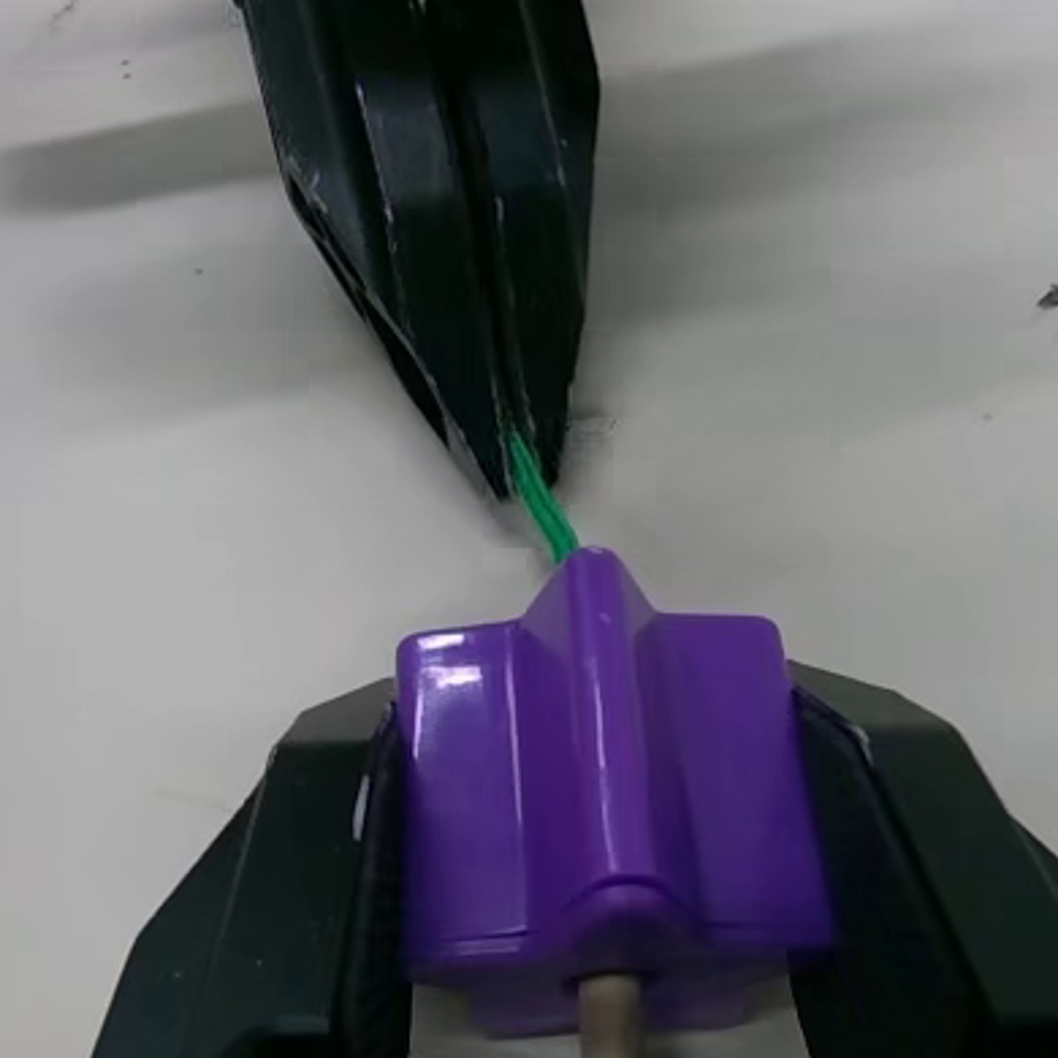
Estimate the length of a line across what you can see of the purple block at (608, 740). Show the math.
Physical size ≈ 3.1 cm
Endpoints: (601, 548), (618, 971)
Size in the image = √((618 - 601)² + (971 - 548)²) = 423 px
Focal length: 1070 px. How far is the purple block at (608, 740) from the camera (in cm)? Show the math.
Distance = focal length · physical size / size in the image = 1070 · 3.1 / 423 = 7.8 cm
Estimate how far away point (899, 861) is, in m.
0.066
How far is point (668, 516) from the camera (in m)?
0.115
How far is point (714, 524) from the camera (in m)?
0.115
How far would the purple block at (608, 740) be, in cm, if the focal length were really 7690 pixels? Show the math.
Distance = focal length · physical size / size in the image = 7690 · 3.1 / 423 = 56.4 cm
